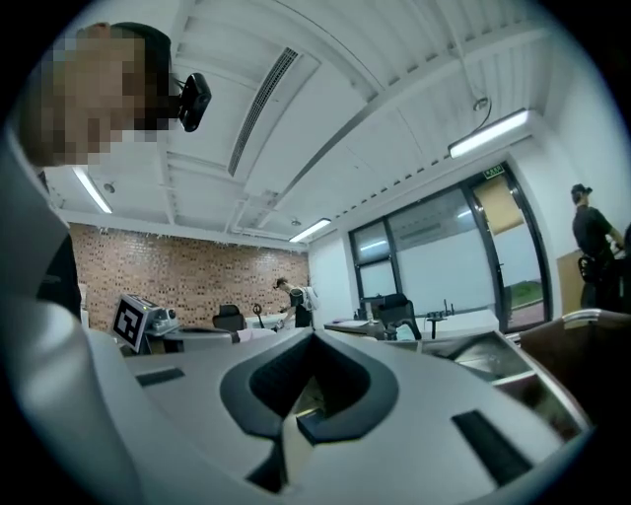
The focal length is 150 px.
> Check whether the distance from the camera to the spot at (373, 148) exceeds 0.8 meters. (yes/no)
yes
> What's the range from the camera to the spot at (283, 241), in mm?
3992 millimeters
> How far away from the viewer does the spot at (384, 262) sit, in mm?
2974 millimeters
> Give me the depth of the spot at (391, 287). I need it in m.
2.774 meters
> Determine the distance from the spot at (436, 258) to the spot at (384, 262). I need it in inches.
40.6 inches
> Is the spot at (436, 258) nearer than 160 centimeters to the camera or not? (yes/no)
no
